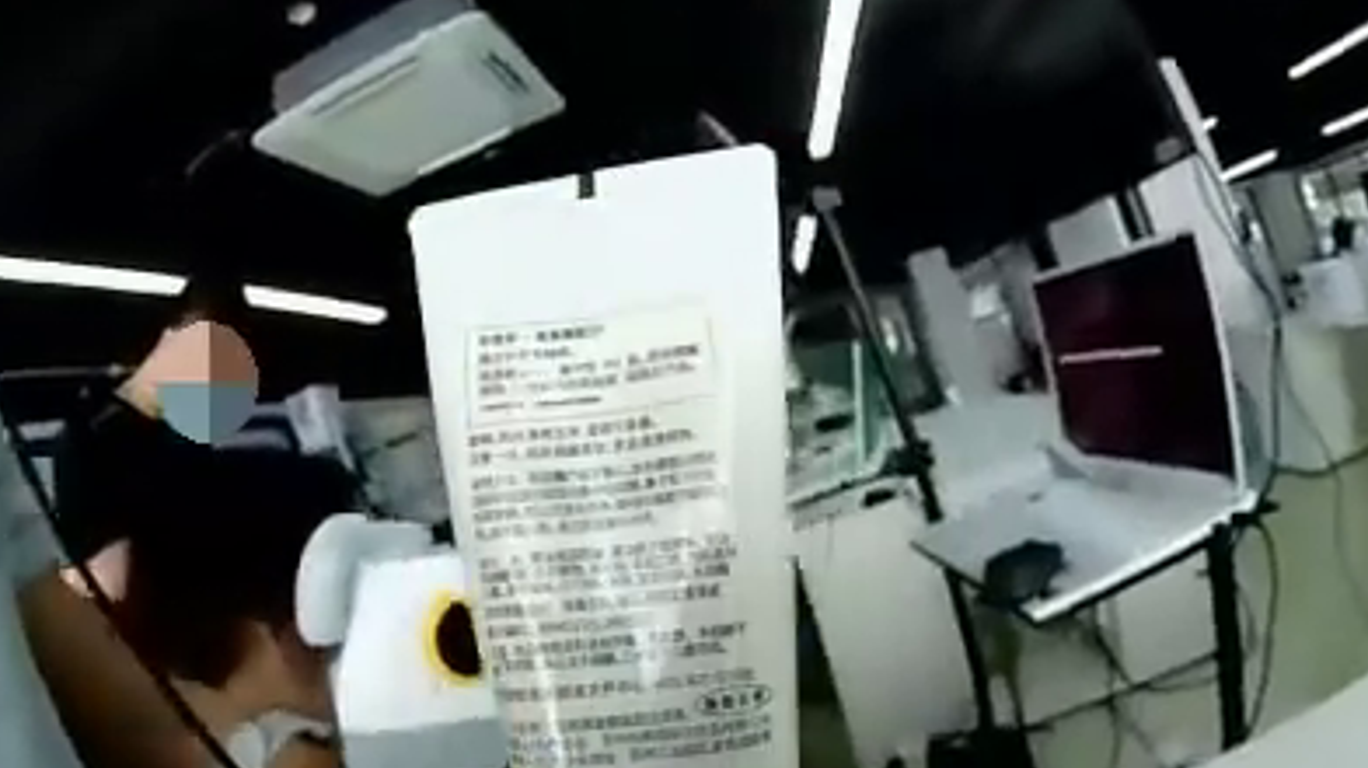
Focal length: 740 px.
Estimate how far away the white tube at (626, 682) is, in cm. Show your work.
Actual span ~ 4.0 cm
Edges: (502, 698), (793, 662)
Span in the image = sqrt((793 - 502)**2 + (698 - 662)**2) = 293 px
Distance = focal length * actual span / span in the image = 740 * 4.0 / 293 = 10.1 cm
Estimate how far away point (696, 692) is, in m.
0.098
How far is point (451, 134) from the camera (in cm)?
254.4
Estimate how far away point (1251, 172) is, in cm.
379.6
